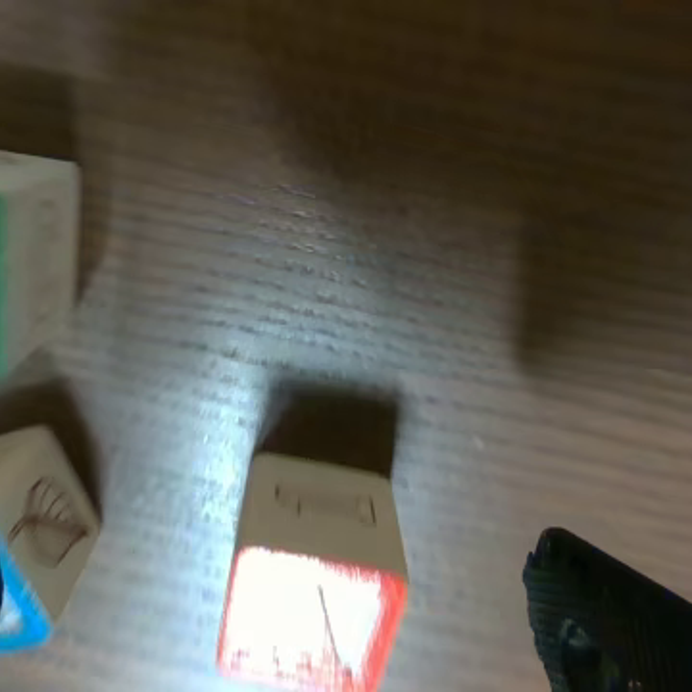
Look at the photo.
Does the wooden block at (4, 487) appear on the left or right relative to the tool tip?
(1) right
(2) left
2
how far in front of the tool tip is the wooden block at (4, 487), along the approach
0.8 inches
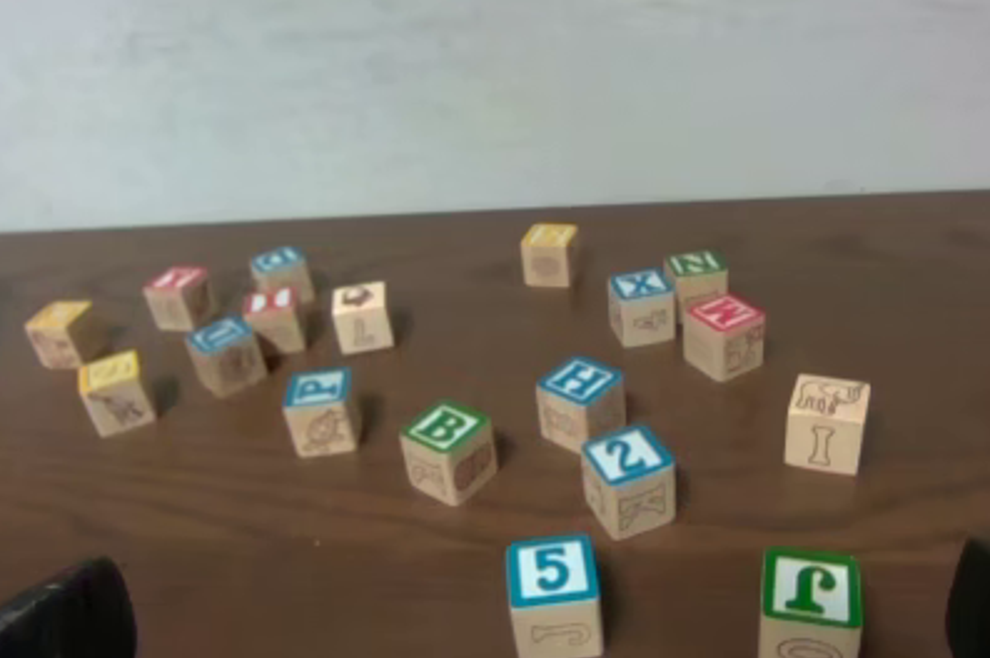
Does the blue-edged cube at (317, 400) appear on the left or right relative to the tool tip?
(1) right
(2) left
2
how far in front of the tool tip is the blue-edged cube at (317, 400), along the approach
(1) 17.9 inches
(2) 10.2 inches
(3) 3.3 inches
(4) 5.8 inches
2
